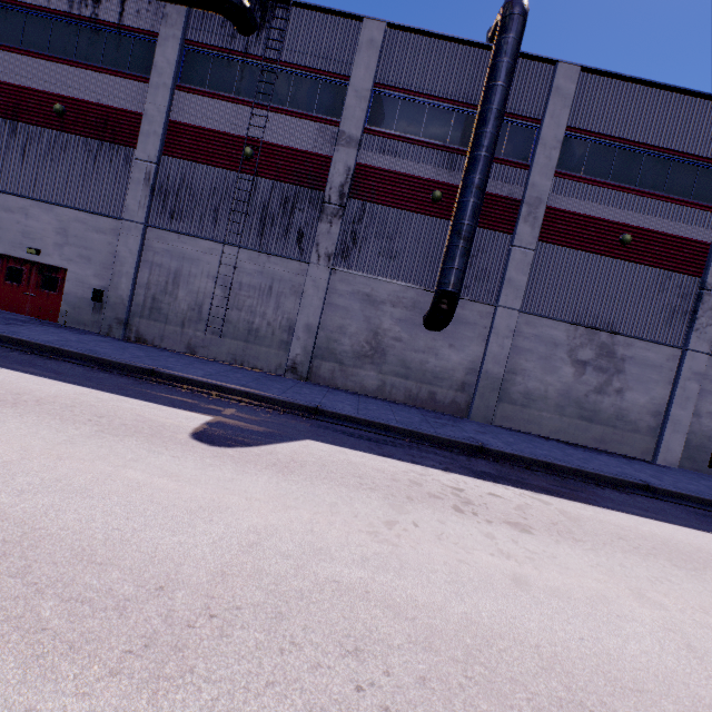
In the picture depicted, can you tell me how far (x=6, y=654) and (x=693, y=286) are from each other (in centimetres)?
2109

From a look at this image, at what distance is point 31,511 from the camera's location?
12.2 ft

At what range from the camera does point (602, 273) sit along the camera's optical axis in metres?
14.8

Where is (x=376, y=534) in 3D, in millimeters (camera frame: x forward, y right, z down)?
(4805, 278, 2410)

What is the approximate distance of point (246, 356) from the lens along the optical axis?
15.2m

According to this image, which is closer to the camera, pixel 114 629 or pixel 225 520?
pixel 114 629

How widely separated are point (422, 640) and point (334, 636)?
0.82 metres

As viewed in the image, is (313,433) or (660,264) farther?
(660,264)

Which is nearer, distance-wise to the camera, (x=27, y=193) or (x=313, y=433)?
(x=313, y=433)

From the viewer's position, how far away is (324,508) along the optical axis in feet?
17.0

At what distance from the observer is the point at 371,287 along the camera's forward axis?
1501 cm

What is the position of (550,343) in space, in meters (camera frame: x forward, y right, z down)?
(14.99, 8.18, -0.54)

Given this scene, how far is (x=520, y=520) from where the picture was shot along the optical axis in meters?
6.41

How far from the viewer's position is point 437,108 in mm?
14766

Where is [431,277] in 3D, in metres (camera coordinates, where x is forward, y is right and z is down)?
(14.95, 3.15, -3.29)

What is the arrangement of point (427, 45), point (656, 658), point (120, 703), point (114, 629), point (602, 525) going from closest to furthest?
1. point (120, 703)
2. point (114, 629)
3. point (656, 658)
4. point (602, 525)
5. point (427, 45)

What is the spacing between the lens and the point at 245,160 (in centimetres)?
1486

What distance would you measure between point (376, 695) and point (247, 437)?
5.42 metres

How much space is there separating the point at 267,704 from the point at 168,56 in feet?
66.3

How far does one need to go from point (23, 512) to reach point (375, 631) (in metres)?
3.73

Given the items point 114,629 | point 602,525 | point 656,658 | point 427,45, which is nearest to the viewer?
point 114,629

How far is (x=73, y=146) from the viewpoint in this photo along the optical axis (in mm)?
14953

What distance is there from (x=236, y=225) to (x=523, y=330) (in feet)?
42.2
